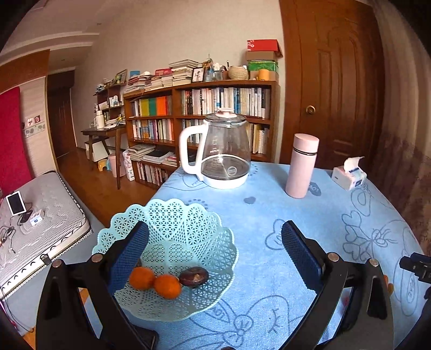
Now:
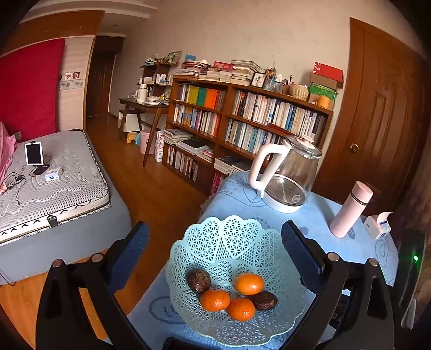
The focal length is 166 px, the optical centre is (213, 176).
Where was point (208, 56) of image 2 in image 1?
[150, 66]
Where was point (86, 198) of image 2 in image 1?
[68, 229]
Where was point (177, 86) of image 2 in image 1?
[128, 104]
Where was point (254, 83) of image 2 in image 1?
[194, 79]
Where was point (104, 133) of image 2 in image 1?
[77, 169]
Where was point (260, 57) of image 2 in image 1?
[199, 52]
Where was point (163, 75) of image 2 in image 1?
[115, 97]
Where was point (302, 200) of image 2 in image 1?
[244, 171]
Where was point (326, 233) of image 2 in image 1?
[281, 197]
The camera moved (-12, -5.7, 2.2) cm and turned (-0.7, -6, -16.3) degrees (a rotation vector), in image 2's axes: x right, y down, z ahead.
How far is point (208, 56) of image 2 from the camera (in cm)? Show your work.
In image 1: (150, 66)
Lens distortion: too large to triangulate
Depth by eye ≈ 154.1 cm
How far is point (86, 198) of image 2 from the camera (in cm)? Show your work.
In image 1: (68, 229)
Lens distortion: too large to triangulate
Depth by eye ≈ 73.2 cm
